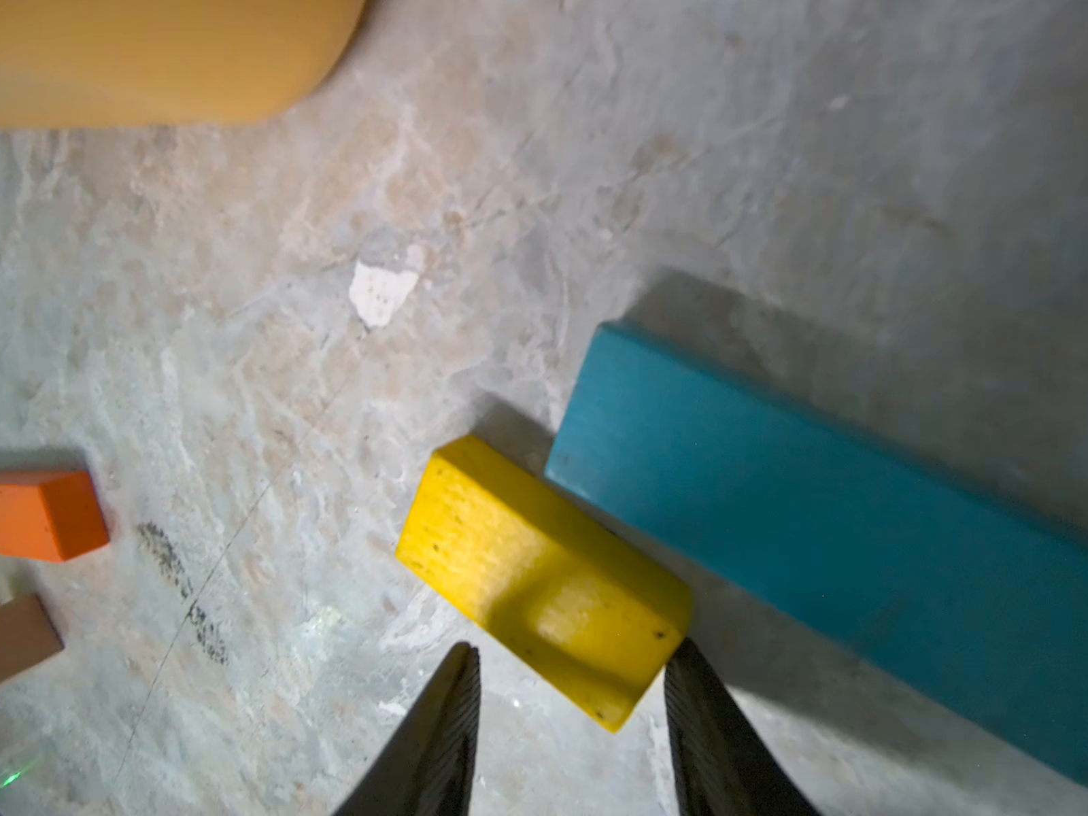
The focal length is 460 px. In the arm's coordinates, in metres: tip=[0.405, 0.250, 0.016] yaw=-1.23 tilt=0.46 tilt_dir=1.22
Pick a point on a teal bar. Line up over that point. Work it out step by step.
Teal bar: at (887, 552)
Going straight down, the gripper lands at: (560, 665)
Offset right in the picture ≈ 0.052 m
Offset up in the picture ≈ 0.033 m
Picture right, in the arm's axes = (cos(yaw), sin(yaw)) = (cos(-1.23), sin(-1.23)) = (0.334, -0.942)
Picture up, in the arm's axes = (-sin(yaw), cos(yaw)) = (0.942, 0.334)
Move = offset right · picture right + offset up · picture up = 0.052 · (0.334, -0.942) + 0.033 · (0.942, 0.334) = (0.048, -0.038) m
Target = tip + move = (0.405, 0.250) + (0.048, -0.038) = (0.453, 0.212) m
Distance to move = √(0.048² + (-0.038)²) = 0.061 m
Lined up already (within 0.02 m)? 0.061 ≥ 0.02, so no
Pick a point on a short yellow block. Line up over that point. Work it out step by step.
Short yellow block: at (532, 580)
Going straight down, the gripper lands at: (560, 665)
Offset right in the picture ≈ -0.005 m
Offset up in the picture ≈ 0.019 m
Picture right, in the arm's axes = (cos(yaw), sin(yaw)) = (cos(-1.23), sin(-1.23)) = (0.334, -0.942)
Picture up, in the arm's axes = (-sin(yaw), cos(yaw)) = (0.942, 0.334)
Move = offset right · picture right + offset up · picture up = -0.005 · (0.334, -0.942) + 0.019 · (0.942, 0.334) = (0.016, 0.011) m
Target = tip + move = (0.405, 0.250) + (0.016, 0.011) = (0.421, 0.261) m
Distance to move = √(0.016² + 0.011²) = 0.019 m
Lined up already (within 0.02 m)? 0.019 < 0.02, so yes
